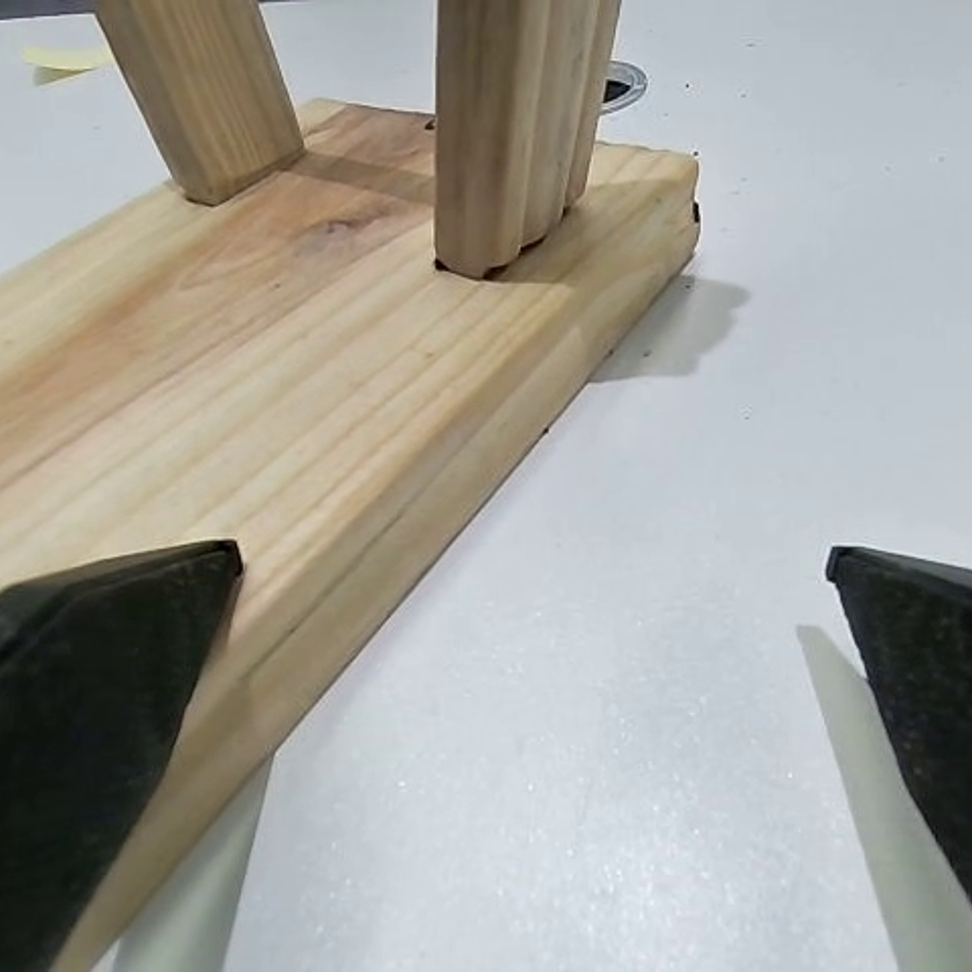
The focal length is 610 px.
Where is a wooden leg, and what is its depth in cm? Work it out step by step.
Location: (197, 59)
Edge pixels: (142, 110), (270, 49)
Size in the image = sqrt((270 - 142)^2 + (110 - 49)^2) = 142 px
Actual size: about 3.7 cm
Distance from the camera = focal length * actual size / size in the image = 610 * 3.7 / 142 = 15.9 cm
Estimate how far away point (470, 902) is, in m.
0.083
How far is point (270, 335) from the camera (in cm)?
13.0
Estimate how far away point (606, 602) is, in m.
0.108
